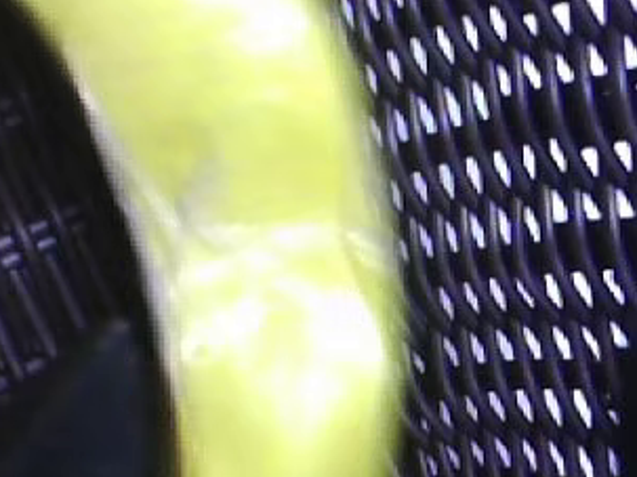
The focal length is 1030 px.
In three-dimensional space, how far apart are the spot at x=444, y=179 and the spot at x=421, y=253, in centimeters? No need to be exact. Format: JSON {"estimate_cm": 2}
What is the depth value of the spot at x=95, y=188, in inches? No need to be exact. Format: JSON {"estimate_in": 8}
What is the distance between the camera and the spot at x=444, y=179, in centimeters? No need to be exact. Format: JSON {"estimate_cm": 19}
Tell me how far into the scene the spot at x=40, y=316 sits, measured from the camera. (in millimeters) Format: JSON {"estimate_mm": 201}
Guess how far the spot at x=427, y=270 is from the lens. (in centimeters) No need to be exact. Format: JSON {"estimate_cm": 20}
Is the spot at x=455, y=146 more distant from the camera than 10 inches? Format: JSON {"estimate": false}
